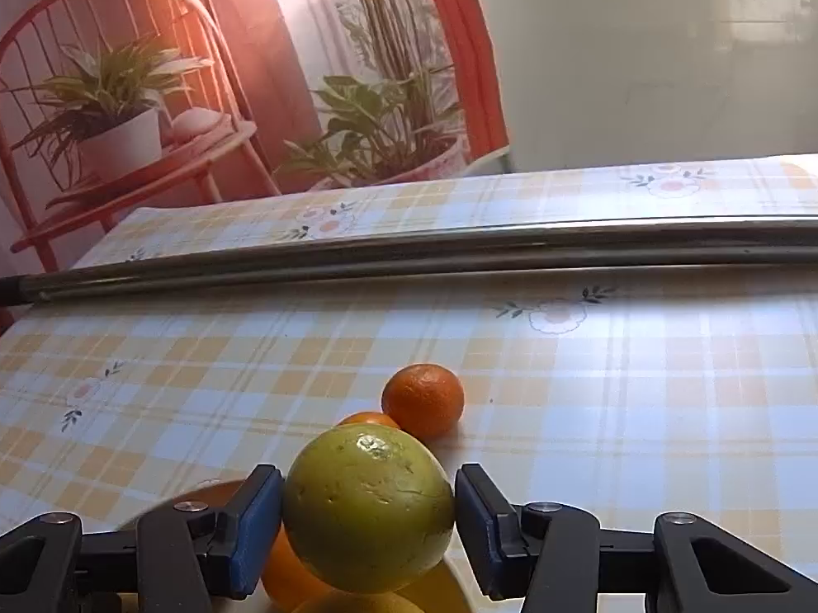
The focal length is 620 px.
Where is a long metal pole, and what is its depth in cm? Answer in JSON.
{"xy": [674, 240], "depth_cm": 31.0}
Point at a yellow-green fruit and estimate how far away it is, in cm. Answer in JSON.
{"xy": [366, 501], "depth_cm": 12.7}
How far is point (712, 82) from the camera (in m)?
1.140
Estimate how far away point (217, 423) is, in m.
0.339
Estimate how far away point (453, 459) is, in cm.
27.3
